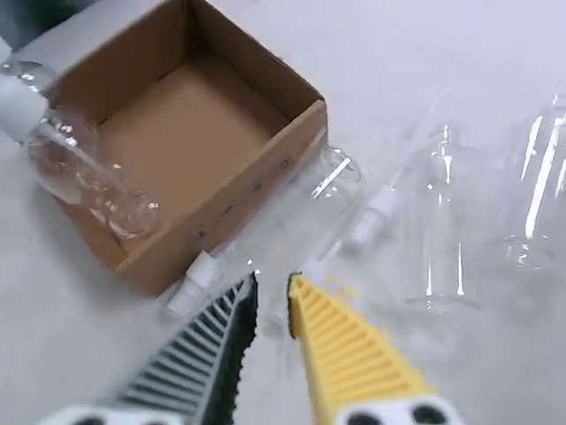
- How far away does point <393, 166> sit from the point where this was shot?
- ~0.282 m
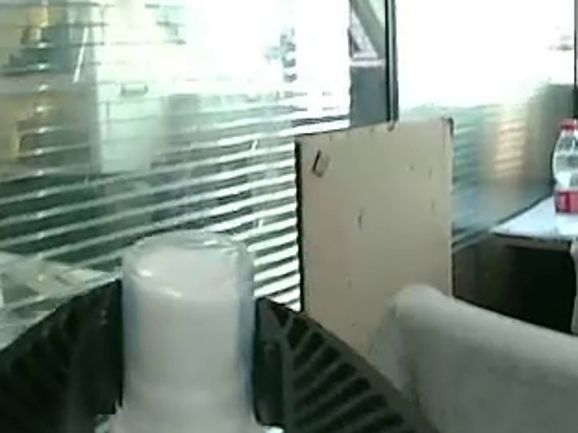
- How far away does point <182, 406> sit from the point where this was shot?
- ~0.131 m
